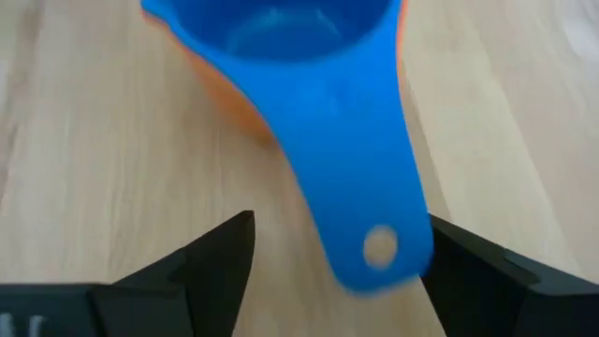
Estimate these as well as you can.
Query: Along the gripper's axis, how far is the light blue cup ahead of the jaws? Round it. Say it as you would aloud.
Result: Five centimetres.
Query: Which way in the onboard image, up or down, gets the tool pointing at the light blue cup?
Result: Up.
